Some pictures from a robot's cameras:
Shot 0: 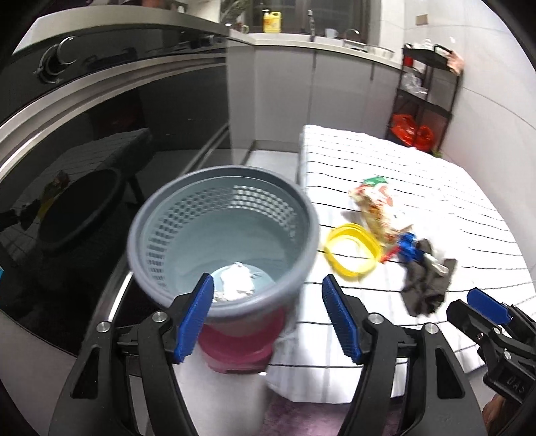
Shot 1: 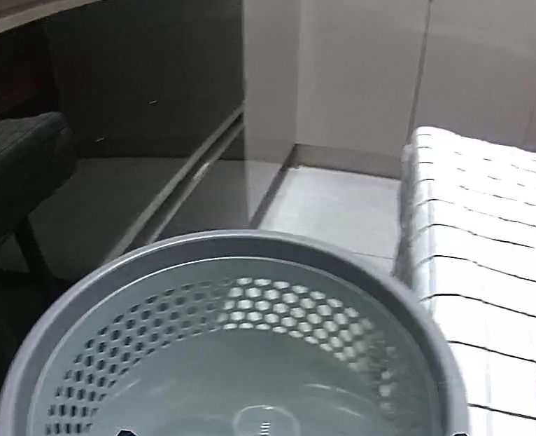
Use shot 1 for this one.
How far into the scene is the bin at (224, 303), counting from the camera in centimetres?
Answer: about 33.4 centimetres
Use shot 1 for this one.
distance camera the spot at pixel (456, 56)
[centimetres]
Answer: about 107.2 centimetres
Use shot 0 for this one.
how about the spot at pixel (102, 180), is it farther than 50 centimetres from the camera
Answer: no
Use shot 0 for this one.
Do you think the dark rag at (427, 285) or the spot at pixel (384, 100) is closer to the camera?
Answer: the dark rag at (427, 285)
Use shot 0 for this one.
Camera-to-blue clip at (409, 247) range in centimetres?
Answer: about 22.6 centimetres
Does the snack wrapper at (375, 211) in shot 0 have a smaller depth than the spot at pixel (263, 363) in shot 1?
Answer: yes
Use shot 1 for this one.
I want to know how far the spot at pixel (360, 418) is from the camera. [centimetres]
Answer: about 29.7 centimetres
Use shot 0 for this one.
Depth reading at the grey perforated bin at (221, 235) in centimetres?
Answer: about 43.0 centimetres
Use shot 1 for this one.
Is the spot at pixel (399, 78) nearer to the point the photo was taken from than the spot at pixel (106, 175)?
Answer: no
